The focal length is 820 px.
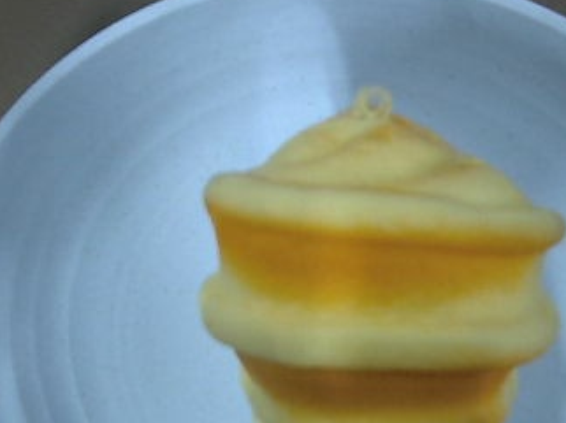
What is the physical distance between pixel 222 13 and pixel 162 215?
59 millimetres

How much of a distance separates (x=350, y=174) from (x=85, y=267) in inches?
4.05

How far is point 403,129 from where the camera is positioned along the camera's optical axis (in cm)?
14.4

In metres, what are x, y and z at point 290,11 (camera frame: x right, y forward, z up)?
(0.002, 0.178, 0.044)

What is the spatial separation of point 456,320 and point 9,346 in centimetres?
13.2

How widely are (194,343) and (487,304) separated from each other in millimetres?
108

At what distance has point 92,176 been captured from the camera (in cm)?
20.2

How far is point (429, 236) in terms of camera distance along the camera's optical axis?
126 millimetres

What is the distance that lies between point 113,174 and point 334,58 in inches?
2.43

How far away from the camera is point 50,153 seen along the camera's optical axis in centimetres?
19.2

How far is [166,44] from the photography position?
17.8 centimetres

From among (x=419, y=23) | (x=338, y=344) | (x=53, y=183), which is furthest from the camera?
(x=53, y=183)

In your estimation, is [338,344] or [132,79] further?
[132,79]

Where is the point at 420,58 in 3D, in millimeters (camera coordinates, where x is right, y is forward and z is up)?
(32, 188, 36)

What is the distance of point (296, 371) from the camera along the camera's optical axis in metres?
0.13

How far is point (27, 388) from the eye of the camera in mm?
221

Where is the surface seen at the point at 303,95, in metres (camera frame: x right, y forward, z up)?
(0.005, 0.198, 0.028)

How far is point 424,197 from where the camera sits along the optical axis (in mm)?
129

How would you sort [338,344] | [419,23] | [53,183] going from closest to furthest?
[338,344], [419,23], [53,183]

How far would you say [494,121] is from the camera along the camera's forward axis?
195mm

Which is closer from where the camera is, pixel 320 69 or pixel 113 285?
pixel 320 69

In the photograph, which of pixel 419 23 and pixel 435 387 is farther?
pixel 419 23
